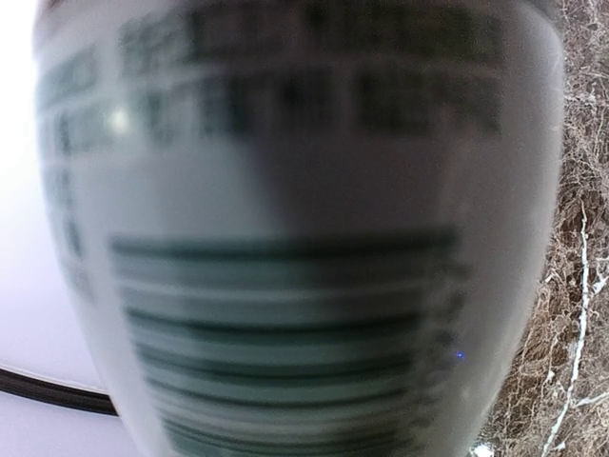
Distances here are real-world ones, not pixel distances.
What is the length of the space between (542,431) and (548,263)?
16.5 cm

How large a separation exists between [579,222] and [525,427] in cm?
20.6

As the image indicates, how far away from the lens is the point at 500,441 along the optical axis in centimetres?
22.5

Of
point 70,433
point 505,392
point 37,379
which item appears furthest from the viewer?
point 37,379

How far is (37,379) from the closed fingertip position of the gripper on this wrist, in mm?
604

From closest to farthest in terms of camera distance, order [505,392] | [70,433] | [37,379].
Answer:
[505,392] < [70,433] < [37,379]

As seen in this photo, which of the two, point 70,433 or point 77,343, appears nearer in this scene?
point 70,433

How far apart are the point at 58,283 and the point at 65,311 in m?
0.05

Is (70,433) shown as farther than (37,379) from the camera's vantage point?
No

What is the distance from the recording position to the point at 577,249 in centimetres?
23.8

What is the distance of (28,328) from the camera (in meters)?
0.40

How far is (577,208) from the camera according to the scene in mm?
248

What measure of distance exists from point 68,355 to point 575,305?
717mm

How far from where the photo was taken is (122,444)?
419 millimetres

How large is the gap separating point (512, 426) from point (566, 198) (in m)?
0.23

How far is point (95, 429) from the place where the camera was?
0.42 meters

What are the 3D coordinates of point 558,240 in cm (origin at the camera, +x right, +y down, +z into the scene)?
(26.4, 1.1, 25.6)

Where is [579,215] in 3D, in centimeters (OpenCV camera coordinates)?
(28.6, -1.4, 24.4)

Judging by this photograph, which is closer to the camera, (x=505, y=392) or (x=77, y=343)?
(x=505, y=392)

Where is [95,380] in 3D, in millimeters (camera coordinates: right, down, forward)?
(-374, 280, 483)

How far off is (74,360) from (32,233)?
9.28 inches

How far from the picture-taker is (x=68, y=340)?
445 mm

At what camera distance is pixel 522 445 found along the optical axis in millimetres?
208

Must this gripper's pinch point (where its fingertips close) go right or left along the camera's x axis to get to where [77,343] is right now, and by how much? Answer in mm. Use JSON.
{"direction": "left", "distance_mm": 383}

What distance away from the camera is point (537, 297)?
0.26 metres

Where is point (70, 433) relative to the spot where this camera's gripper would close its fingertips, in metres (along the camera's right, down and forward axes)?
(-0.375, 0.282, 0.282)
